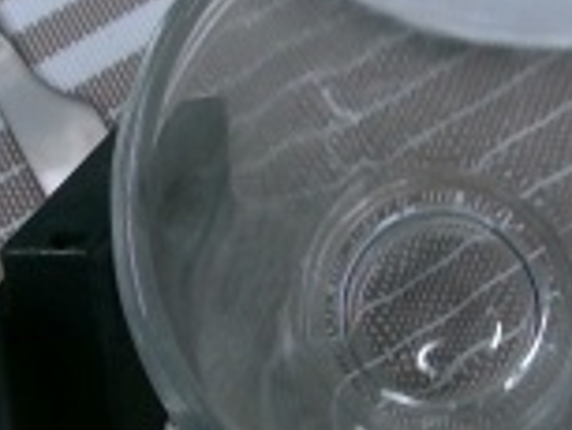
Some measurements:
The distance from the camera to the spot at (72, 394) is 80 mm.
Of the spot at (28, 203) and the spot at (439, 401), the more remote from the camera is the spot at (28, 203).
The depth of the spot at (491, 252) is 163 mm.
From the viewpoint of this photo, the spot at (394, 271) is 167 mm away.
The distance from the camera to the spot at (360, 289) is 168 mm.
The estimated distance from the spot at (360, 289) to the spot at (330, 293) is 6 mm.
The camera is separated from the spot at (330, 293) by 167 mm.
